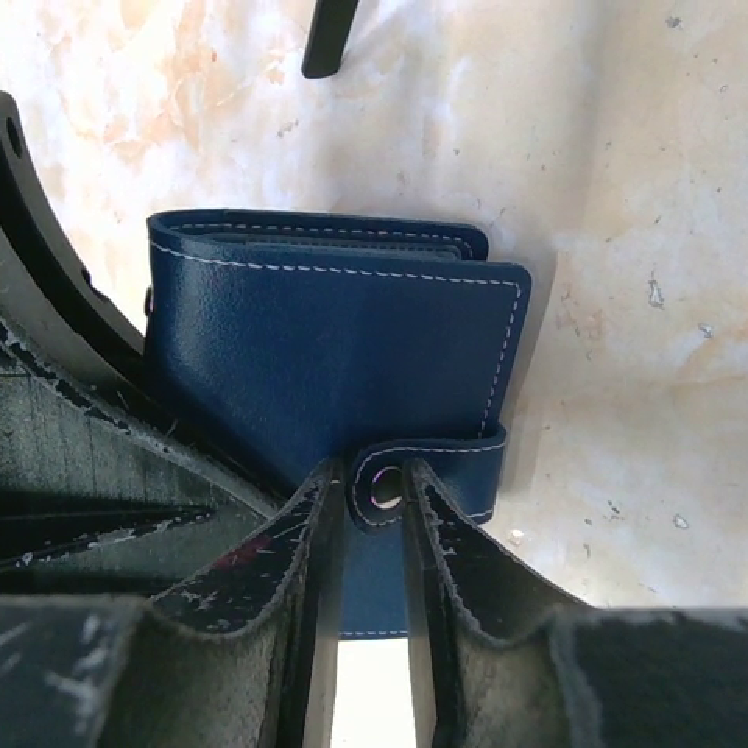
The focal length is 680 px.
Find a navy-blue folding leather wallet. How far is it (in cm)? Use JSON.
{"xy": [338, 320], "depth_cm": 13.1}
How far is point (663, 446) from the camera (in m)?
0.136
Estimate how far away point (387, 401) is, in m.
0.141
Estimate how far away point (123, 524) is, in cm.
13.3
